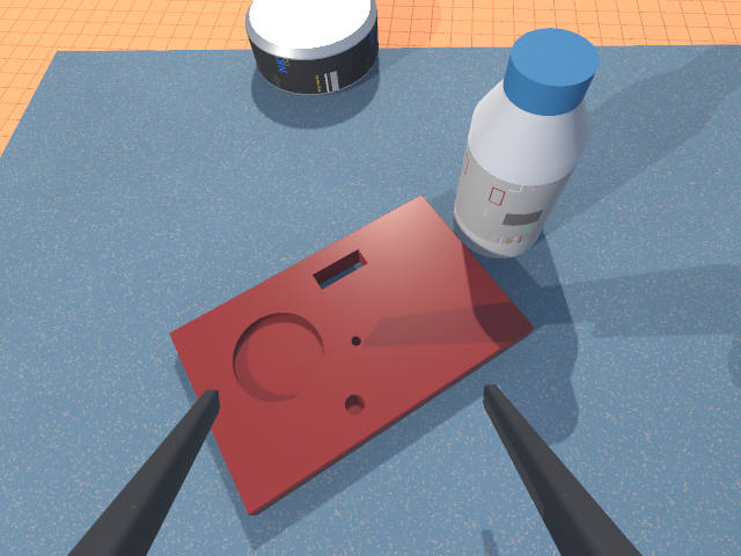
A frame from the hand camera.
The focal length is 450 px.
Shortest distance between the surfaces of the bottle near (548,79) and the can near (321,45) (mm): 110
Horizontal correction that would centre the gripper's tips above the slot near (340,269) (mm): 71
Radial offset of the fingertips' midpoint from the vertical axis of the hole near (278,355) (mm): 46
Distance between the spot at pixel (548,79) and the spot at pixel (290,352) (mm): 153
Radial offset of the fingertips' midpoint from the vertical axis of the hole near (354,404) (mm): 5
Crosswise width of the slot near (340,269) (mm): 10
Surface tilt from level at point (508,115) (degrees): 62
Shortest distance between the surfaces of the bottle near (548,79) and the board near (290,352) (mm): 6
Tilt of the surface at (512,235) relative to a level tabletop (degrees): 90
